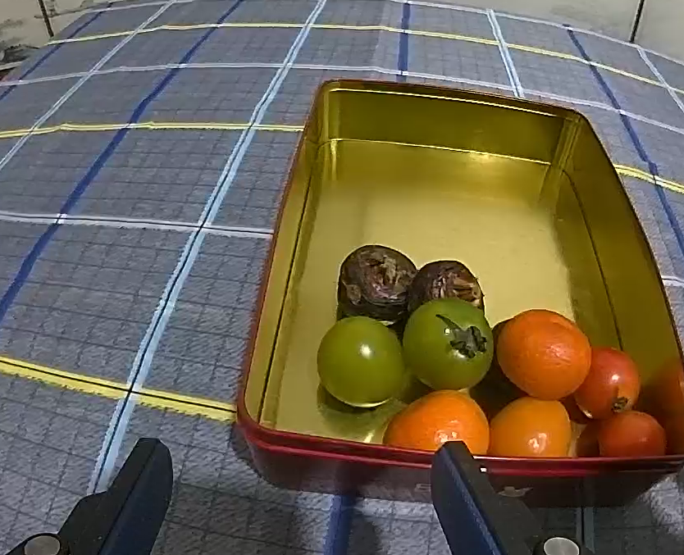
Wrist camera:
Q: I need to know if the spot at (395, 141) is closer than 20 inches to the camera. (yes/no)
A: Yes
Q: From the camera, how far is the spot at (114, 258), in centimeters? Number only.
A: 26.8
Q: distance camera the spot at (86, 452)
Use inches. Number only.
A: 7.5
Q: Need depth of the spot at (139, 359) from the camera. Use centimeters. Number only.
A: 22.5
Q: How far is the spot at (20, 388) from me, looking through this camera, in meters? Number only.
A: 0.210
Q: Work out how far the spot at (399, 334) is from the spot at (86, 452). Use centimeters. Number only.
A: 15.2
